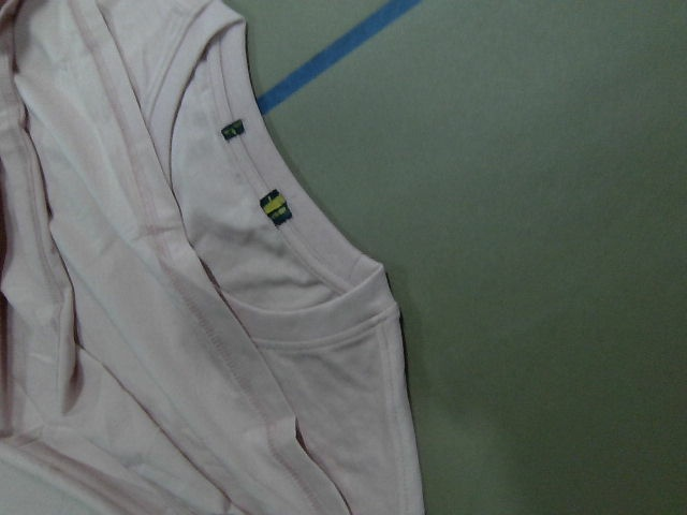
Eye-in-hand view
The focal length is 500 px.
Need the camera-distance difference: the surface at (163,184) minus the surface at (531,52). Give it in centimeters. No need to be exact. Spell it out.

Six centimetres

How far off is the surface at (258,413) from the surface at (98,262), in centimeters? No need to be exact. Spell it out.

Thirteen centimetres

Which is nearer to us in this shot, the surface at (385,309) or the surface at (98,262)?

The surface at (385,309)

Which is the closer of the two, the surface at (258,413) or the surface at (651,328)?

The surface at (651,328)

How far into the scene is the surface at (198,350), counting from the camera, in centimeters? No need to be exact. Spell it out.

Twenty-seven centimetres

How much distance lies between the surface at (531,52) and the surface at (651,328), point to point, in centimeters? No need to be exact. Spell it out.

Twelve centimetres

